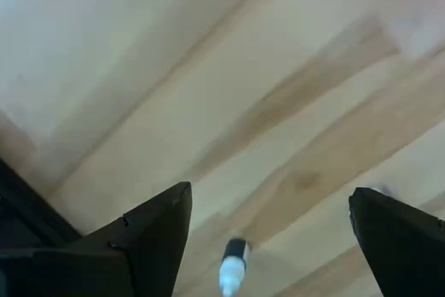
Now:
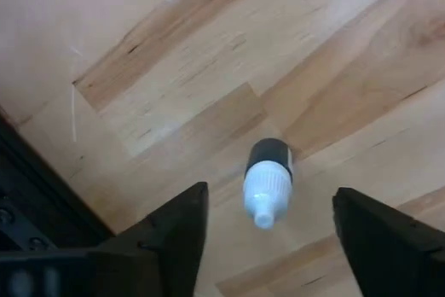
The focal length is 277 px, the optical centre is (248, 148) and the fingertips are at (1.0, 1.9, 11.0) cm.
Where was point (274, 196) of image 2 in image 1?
[233, 280]
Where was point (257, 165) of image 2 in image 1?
[227, 259]
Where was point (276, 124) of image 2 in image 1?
[238, 230]
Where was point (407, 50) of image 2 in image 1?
[297, 190]
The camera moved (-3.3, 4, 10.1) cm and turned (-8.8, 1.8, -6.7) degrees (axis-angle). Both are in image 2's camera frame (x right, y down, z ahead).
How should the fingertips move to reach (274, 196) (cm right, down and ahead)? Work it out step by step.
Same point in image 1: (233, 280)
Lens distortion: small
Without the rotation = (233, 280) rotated by (8.8, -1.8, 6.7) degrees = (213, 228)
Disparity in x = 213 - 274 = -61 px
Pixels from centre = 213 - 248 = -35 px
Depth = (focal length * move right - pixels from centre * move ahead) / disparity = (277 * (-3.3) - (-35) * 10.1) / (-61) = (-914.1 - (-353.5)) / (-61) = -560.6 / (-61) = 9.2 cm
Right of the camera = (x - centre x) * depth / focal length = (274 - 248) * 9.2 / 277 = 0.9 cm
Down from the camera = (y - centre y) * depth / focal length = (196 - 148) * 9.2 / 277 = 1.6 cm
Offset = (right, down, depth) - fingertips = (0.9, 1.6, 9.2) - (1.0, 1.9, 11.0) = (-0.1, -0.3, -1.8) cm
Between the fingers? yes
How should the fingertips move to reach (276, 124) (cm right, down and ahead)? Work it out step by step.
Same point in image 1: (238, 230)
Lens distortion: small
Without the rotation = (238, 230) rotated by (8.8, -1.8, 6.7) degrees = (223, 183)
Disparity in y = 183 - 124 = 59 px
Pixels from centre = 183 - 148 = 35 px
Depth = (focal length * move down - pixels from centre * move ahead) / disparity = (277 * 4 - 35 * 10.1) / 59 = (1108 - 353.5) / 59 = 754.5 / 59 = 12.8 cm
Right of the camera = (x - centre x) * depth / focal length = (276 - 248) * 12.8 / 277 = 1.3 cm
Down from the camera = (y - centre y) * depth / focal length = (124 - 148) * 12.8 / 277 = -1.1 cm
Offset = (right, down, depth) - fingertips = (1.3, -1.1, 12.8) - (1.0, 1.9, 11.0) = (0.3, -3.0, 1.8) cm
Between the fingers? no
